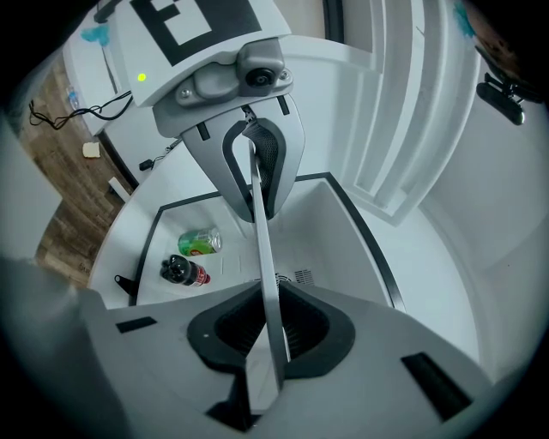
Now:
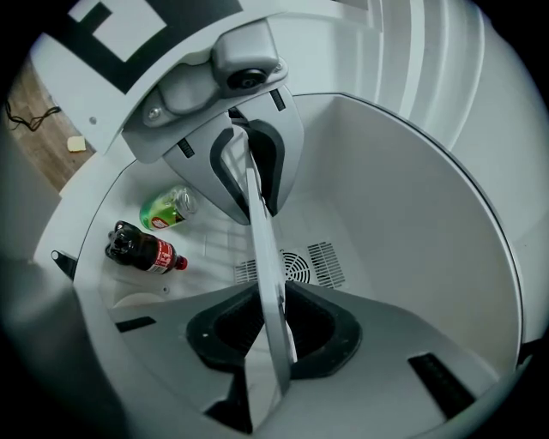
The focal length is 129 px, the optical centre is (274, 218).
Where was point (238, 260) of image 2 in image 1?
[247, 278]
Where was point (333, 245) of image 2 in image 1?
[311, 272]
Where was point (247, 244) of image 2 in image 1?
[253, 267]
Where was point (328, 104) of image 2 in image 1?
[315, 186]
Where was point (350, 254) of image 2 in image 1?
[322, 279]
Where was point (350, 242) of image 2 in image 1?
[323, 271]
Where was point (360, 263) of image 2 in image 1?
[328, 286]
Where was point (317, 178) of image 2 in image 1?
[305, 226]
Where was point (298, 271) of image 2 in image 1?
hidden
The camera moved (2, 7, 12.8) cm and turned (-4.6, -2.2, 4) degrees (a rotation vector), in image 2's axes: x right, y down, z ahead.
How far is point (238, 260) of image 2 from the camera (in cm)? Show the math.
In image 1: (247, 278)
Lens distortion: small
Without the rotation = (247, 278) rotated by (4.6, 2.2, -4) degrees = (257, 267)
Disparity in x = 257 - 238 = 19 px
Pixels from centre = 257 - 274 = -17 px
Depth = (focal length * move right - pixels from centre * move ahead) / disparity = (129 * 2 - (-17) * 12.8) / 19 = (258 - (-217.6)) / 19 = 475.6 / 19 = 25.0 cm
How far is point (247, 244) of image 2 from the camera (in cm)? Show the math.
In image 1: (253, 267)
Lens distortion: small
Without the rotation = (253, 267) rotated by (4.6, 2.2, -4) degrees = (262, 256)
Disparity in x = 262 - 247 = 15 px
Pixels from centre = 262 - 274 = -12 px
Depth = (focal length * move right - pixels from centre * move ahead) / disparity = (129 * 2 - (-12) * 12.8) / 15 = (258 - (-153.6)) / 15 = 411.6 / 15 = 27.4 cm
